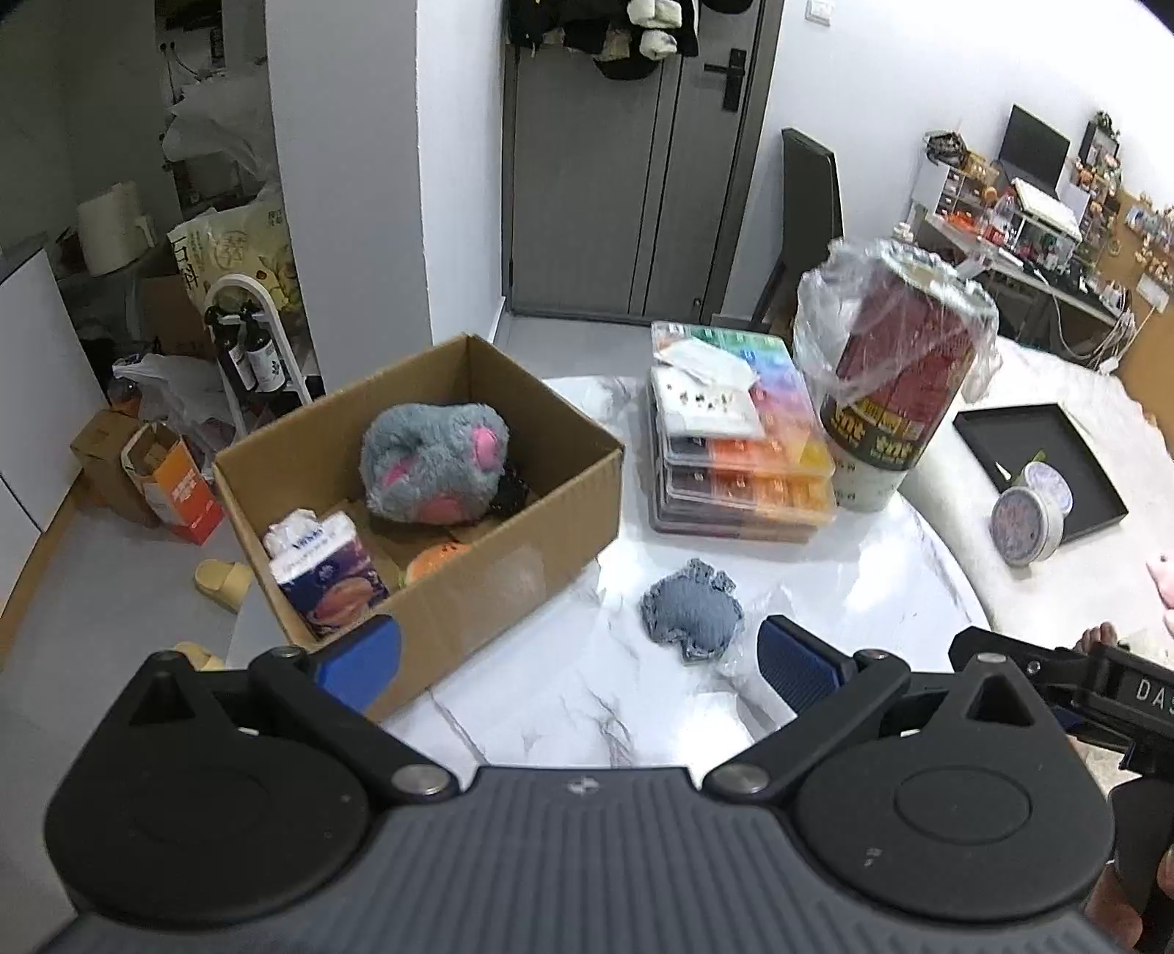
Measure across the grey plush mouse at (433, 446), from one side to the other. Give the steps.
Physical span ≈ 7.4 cm
Edge pixels: (433, 523), (434, 405)
Apparent span = √((434 − 433)² + (523 − 405)²) = 118 px
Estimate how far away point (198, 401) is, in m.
1.056
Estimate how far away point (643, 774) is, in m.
0.061
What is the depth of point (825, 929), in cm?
3.4
